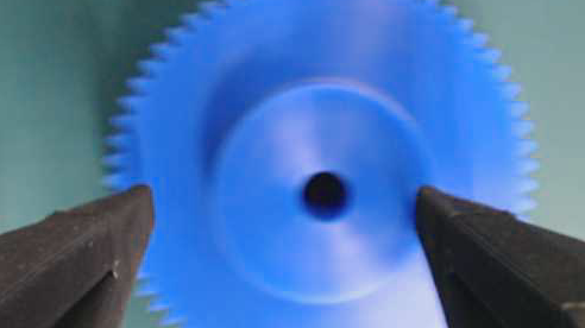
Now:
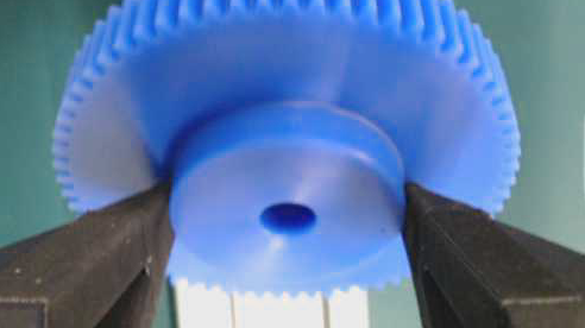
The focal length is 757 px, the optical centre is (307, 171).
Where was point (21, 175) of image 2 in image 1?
out of view
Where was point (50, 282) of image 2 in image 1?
on the gripper
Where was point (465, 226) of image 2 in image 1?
on the gripper
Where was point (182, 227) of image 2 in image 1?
moved
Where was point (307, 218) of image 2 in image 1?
moved
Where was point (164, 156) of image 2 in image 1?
moved
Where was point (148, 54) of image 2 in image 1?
moved
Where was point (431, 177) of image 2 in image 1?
moved
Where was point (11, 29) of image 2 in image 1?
out of view
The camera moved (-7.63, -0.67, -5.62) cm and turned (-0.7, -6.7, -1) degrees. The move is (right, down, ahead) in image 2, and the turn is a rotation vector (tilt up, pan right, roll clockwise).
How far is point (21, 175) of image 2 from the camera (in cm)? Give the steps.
In image 1: out of view, so can't triangulate
Depth ≈ 25.9 cm
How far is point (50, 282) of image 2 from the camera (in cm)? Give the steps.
In image 1: it moves with the camera, so can't triangulate
Depth ≈ 10.7 cm
